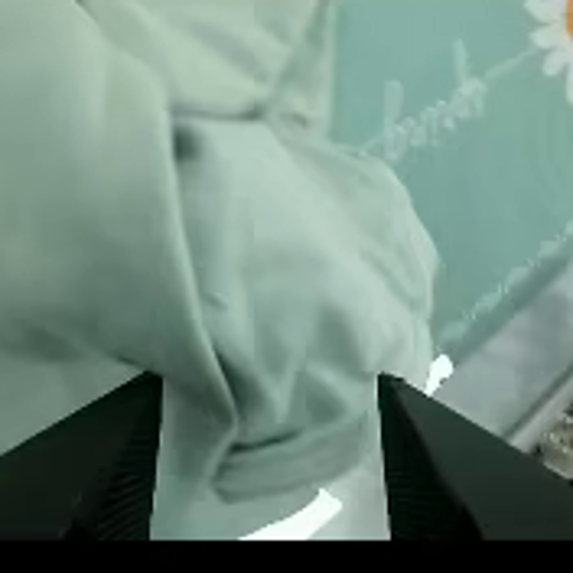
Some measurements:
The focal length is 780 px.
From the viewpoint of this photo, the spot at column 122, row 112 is 13.0 inches away.
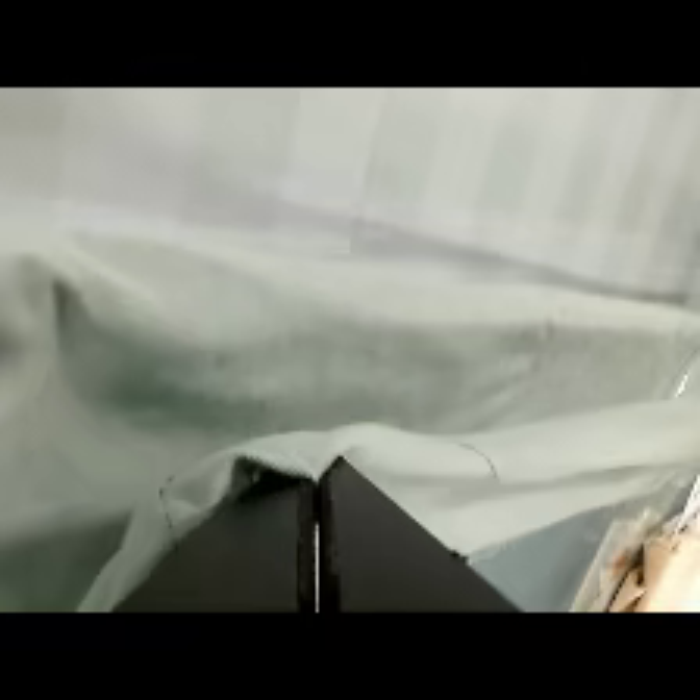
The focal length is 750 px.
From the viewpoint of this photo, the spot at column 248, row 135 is 9.3 inches away.
